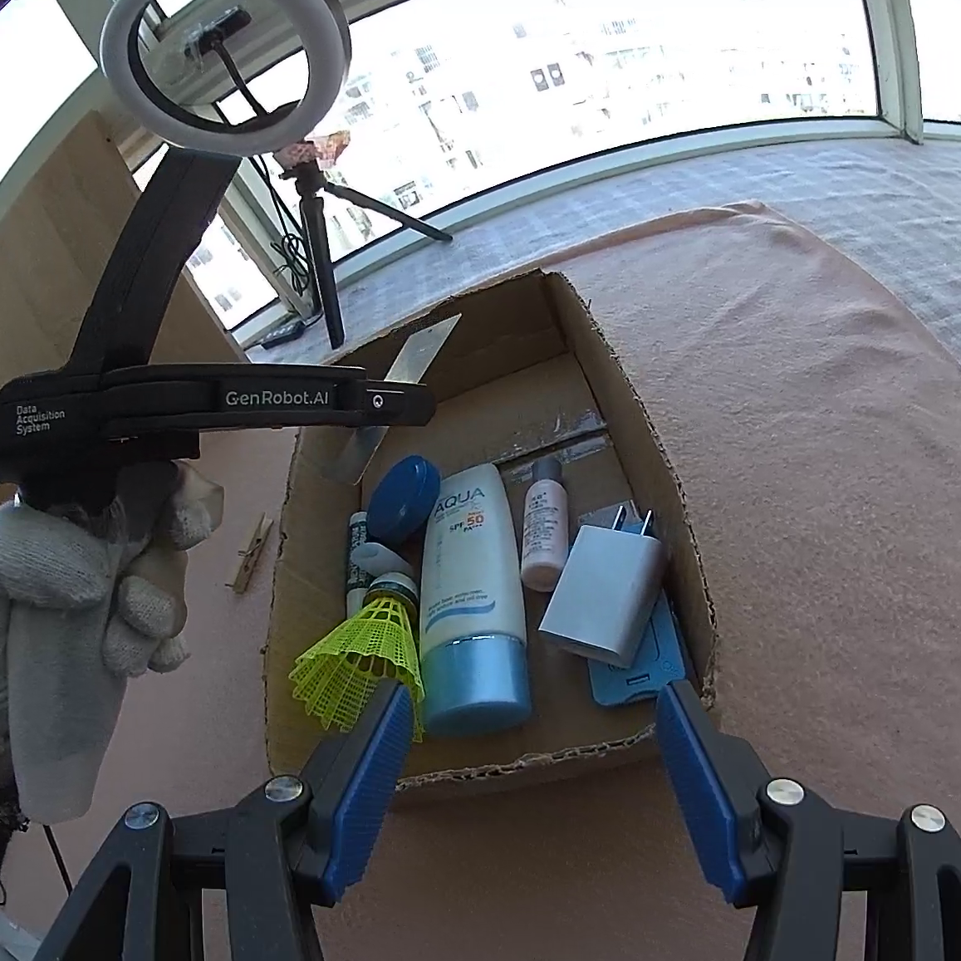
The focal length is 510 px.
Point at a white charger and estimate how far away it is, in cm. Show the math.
Pixel: (605, 594)
Edge pixels: (566, 565), (656, 599)
Size in pixels = √((656 - 566)² + (599 - 565)²) = 96 px
Physical size ≈ 3.6 cm
Depth = focal length × physical size / size in pixels = 510 × 3.6 / 96 = 19.1 cm
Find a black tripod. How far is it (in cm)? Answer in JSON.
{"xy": [306, 174], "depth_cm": 35.2}
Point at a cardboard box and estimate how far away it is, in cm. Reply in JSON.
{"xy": [527, 379], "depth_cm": 31.1}
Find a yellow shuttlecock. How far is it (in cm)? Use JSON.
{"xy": [370, 646], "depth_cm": 18.1}
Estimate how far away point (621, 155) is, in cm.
47.5
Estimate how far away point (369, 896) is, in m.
0.189
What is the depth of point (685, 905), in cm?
15.2
